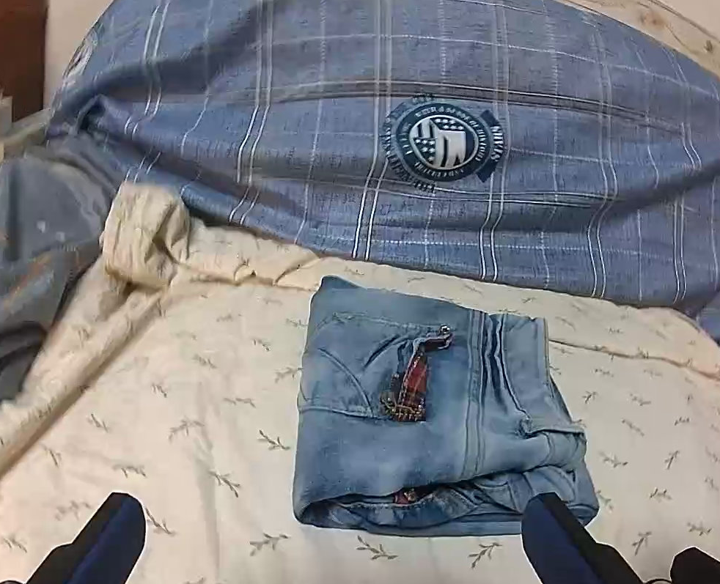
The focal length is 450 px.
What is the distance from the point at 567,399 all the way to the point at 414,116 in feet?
1.28

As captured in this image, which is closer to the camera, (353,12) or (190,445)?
(190,445)

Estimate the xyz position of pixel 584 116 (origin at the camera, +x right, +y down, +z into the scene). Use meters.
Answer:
(0.316, -0.260, 0.553)

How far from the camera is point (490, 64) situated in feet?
1.79

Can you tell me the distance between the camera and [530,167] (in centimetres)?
56.3

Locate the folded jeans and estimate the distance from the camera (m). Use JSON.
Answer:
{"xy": [427, 420], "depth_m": 0.267}

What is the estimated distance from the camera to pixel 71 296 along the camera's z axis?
36.4cm

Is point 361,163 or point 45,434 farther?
point 361,163

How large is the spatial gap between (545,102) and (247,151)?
15.75 inches

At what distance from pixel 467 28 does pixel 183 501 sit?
632 millimetres

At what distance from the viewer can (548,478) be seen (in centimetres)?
24.7

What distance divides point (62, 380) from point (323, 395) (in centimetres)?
21.5

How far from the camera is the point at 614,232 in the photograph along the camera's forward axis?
564 millimetres

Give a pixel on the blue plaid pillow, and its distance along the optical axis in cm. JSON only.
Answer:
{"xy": [405, 113], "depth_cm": 55.8}

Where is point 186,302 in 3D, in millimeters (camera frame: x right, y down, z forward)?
(-178, 7, 443)

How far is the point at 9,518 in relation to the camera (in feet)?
0.67

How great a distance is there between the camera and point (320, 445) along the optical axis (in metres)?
0.25

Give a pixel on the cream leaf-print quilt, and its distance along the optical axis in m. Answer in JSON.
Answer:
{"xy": [215, 524], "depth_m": 0.238}

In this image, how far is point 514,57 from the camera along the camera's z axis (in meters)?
0.54

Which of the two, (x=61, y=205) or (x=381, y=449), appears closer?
(x=381, y=449)
